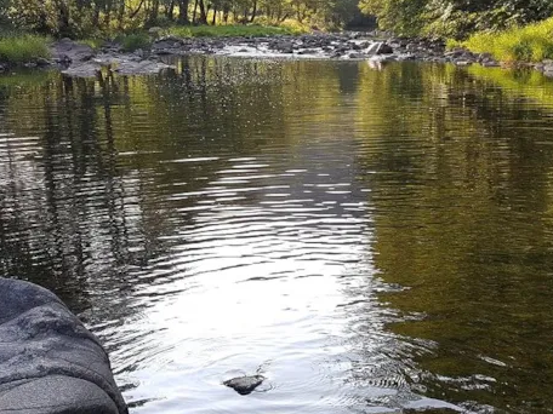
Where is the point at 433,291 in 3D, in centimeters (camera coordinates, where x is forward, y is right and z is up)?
(787, 145, -78)

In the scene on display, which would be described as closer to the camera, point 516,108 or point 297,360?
point 297,360

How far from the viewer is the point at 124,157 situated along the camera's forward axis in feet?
51.5

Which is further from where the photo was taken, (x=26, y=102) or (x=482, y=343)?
(x=26, y=102)

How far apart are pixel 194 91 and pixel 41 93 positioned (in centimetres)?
484

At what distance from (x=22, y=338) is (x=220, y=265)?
10.1ft

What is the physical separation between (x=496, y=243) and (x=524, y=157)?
18.4 ft

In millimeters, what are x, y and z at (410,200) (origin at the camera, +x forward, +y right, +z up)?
(11636, 1828, 91)

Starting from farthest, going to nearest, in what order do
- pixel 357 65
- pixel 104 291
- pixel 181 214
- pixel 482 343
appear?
1. pixel 357 65
2. pixel 181 214
3. pixel 104 291
4. pixel 482 343

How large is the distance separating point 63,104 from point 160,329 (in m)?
18.5

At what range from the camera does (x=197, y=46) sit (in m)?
59.3

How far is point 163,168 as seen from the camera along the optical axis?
1459 cm

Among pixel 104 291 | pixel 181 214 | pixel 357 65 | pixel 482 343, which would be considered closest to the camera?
pixel 482 343

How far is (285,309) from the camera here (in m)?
7.70

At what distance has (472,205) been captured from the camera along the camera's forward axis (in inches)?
440

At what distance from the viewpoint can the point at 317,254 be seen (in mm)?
9283

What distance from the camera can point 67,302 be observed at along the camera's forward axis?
799 cm

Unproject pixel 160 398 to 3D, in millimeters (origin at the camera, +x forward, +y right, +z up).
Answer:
(6037, -806, -1343)

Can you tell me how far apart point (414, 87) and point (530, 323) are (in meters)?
22.4

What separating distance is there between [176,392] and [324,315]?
1797 millimetres

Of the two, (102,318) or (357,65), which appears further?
(357,65)

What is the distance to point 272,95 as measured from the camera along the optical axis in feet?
88.5

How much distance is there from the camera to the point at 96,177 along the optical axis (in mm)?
13811
